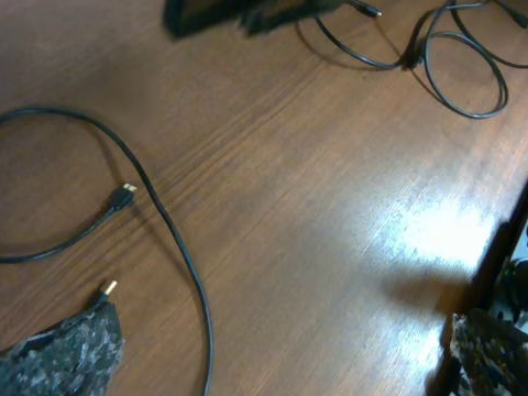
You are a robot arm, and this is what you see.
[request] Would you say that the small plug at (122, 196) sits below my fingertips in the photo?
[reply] No.
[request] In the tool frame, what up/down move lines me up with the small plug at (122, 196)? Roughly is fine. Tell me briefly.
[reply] You'd move 74 mm down.
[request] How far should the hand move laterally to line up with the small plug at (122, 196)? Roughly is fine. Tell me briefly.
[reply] Something like 166 mm to the left.
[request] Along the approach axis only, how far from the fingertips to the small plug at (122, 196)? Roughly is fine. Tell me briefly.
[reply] The small plug at (122, 196): 233 mm.
